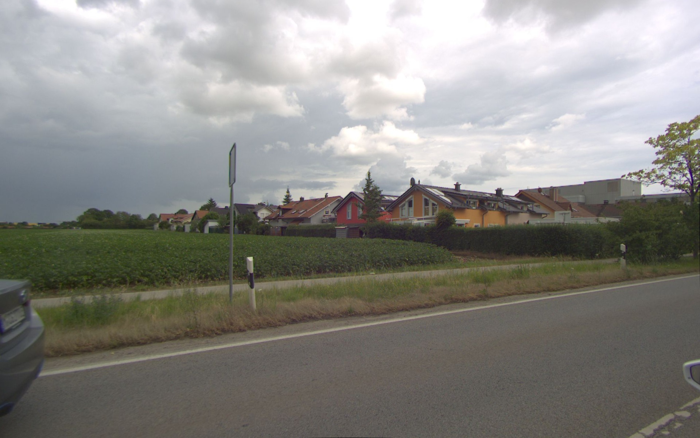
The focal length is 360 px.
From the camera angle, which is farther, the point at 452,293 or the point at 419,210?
the point at 419,210

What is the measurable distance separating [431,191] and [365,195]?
7040 mm

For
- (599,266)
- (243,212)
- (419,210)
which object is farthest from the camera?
(243,212)

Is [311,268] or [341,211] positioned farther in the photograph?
[341,211]

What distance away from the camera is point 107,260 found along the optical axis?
12.0 metres

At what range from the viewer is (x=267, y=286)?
30.3 feet

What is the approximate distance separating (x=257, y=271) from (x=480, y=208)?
32.5 metres

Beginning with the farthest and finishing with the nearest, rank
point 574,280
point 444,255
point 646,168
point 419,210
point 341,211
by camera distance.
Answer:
point 341,211 > point 419,210 > point 646,168 > point 444,255 > point 574,280

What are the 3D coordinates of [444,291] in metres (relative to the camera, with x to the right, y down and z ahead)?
(1.95, 1.42, 7.60)

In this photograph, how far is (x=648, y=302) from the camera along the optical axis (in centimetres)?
719

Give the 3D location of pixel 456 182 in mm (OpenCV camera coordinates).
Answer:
(12579, -4548, 43383)

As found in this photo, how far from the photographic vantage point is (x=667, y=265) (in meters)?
13.2

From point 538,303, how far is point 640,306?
1802 millimetres

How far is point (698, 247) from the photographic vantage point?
20275mm

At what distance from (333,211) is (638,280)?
2112 inches

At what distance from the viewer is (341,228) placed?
41745 millimetres

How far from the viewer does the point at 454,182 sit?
4345 centimetres

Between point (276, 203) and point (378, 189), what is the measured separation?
112ft

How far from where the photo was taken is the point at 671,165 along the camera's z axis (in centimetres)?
1984

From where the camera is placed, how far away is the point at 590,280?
10.0 m

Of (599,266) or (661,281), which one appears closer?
(661,281)

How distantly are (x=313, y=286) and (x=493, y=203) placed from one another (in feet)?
126

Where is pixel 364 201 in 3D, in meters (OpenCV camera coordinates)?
(1.31, -2.09, 38.54)
